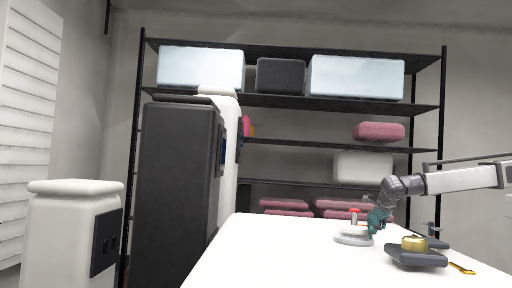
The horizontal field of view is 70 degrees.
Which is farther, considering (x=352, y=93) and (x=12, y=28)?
(x=352, y=93)

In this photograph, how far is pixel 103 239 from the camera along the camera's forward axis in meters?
1.585

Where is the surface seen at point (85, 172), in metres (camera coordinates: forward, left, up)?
(3.522, 1.626, -0.272)

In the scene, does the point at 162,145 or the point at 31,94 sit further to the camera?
the point at 31,94

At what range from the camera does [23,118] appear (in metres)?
2.453

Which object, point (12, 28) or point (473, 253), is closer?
point (12, 28)

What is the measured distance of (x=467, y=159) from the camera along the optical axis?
1316mm

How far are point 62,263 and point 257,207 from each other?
244.4cm

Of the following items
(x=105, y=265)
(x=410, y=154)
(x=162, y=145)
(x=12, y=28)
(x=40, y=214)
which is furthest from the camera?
(x=410, y=154)

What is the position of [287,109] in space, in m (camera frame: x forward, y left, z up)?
(3.831, -0.327, 0.358)

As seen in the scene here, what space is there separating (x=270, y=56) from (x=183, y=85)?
2.811ft

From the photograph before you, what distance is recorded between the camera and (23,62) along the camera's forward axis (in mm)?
2415

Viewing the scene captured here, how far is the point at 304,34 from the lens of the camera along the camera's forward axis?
387.5 cm

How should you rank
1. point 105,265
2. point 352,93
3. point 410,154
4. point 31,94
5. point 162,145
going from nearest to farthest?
point 105,265, point 162,145, point 31,94, point 352,93, point 410,154

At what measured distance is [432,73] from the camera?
382.3 centimetres

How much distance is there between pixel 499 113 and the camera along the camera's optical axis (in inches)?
148.99

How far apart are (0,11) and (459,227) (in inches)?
166.47

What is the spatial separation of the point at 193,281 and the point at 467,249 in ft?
12.191

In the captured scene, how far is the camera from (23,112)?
244.9 centimetres

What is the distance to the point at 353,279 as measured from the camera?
3.117ft

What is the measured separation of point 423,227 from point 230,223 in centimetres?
274.4

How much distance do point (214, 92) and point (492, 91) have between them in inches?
116.08

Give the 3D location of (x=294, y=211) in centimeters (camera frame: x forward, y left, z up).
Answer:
(316.9, -33.0, -57.9)
